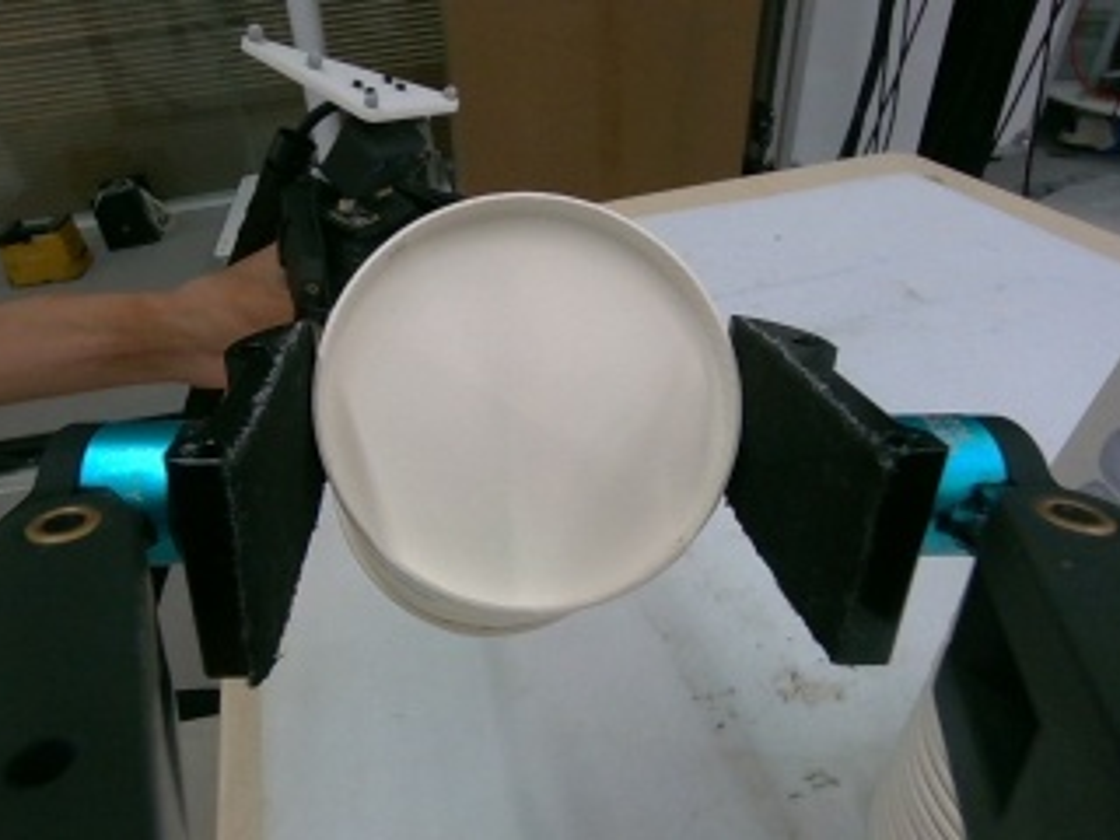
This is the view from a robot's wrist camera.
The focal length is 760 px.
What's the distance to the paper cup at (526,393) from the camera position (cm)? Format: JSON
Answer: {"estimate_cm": 10.4}
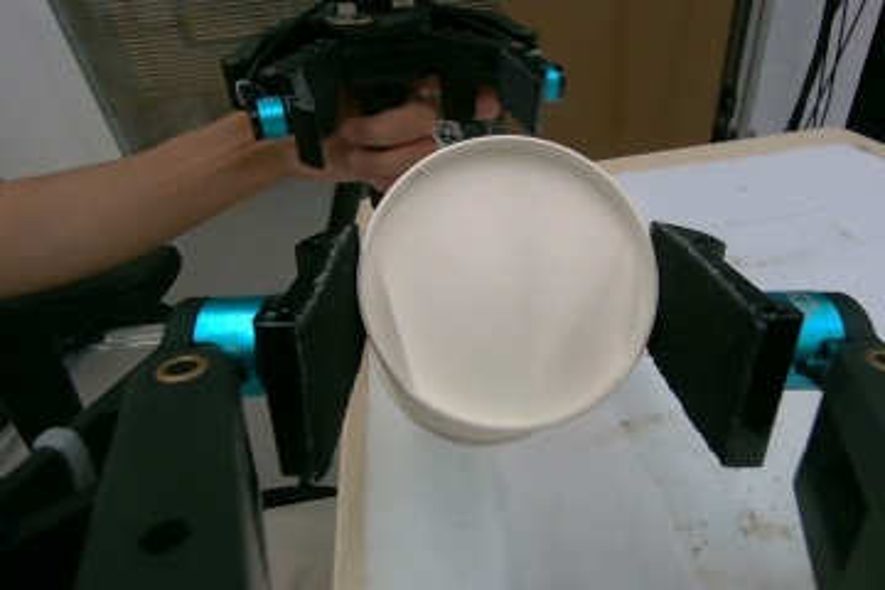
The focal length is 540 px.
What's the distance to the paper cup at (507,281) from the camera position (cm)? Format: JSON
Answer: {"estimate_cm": 10.3}
